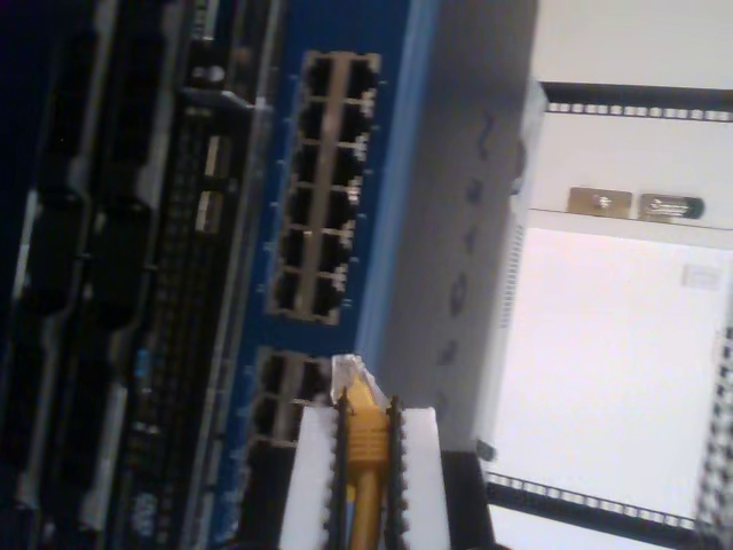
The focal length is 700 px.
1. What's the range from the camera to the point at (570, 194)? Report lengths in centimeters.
It's roughly 292.0 centimeters from the lens.
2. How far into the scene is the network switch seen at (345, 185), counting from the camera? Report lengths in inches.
Looks like 8.8 inches.
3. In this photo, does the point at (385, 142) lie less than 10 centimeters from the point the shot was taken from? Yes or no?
No
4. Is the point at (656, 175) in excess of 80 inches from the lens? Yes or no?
Yes
